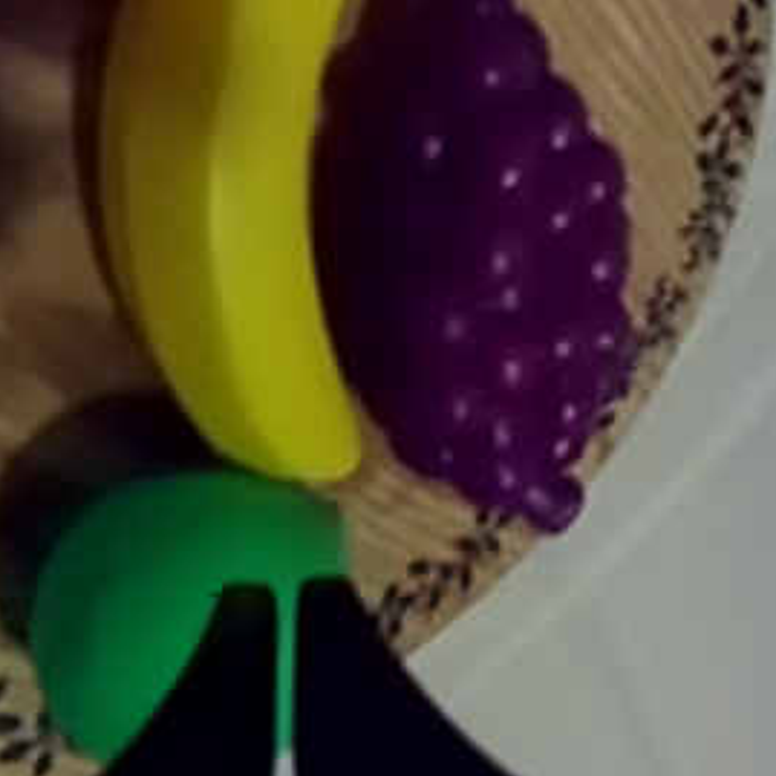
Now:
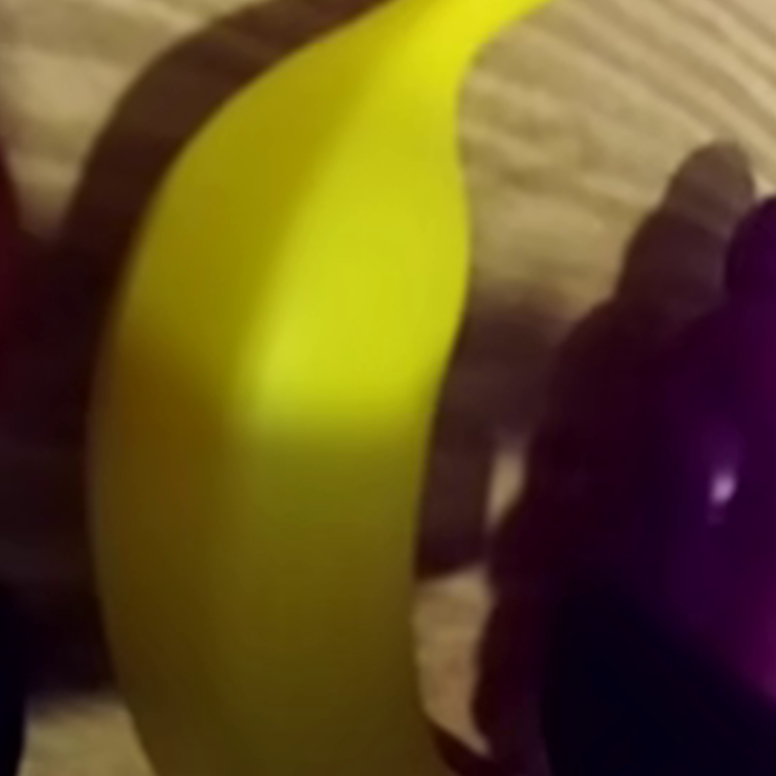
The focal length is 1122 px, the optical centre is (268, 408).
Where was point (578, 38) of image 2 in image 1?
out of view
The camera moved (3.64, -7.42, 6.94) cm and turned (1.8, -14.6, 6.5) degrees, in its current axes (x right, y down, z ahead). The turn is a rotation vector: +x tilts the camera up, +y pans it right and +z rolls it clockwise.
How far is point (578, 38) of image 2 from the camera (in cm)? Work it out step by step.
Same point in image 1: out of view, so can't triangulate
Depth by eye ≈ 14.4 cm
